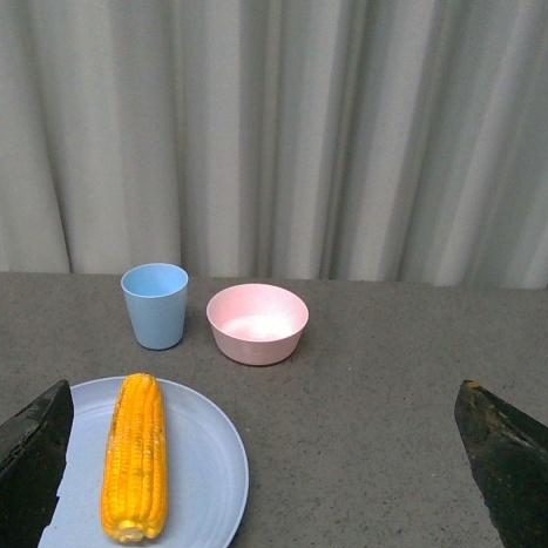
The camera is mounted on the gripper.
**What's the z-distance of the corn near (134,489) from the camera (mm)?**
approximately 340 millimetres

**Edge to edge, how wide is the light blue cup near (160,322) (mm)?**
approximately 67 millimetres

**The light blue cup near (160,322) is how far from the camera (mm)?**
approximately 536 millimetres

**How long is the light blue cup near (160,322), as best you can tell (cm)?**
approximately 10.6 centimetres

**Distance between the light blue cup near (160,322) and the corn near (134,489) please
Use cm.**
approximately 22.4 centimetres

